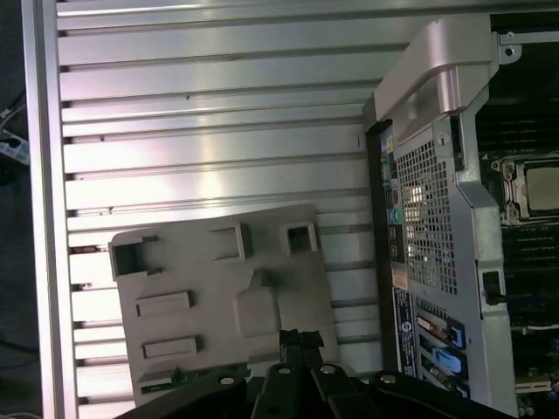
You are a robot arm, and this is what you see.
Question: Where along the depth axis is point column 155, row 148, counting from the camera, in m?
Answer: 0.371 meters

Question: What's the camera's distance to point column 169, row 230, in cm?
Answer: 36.2 centimeters

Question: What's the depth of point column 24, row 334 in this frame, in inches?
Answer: 46.0 inches

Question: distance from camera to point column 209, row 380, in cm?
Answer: 10.8 centimeters

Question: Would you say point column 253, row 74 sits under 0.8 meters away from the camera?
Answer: yes

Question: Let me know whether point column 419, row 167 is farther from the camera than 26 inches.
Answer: no

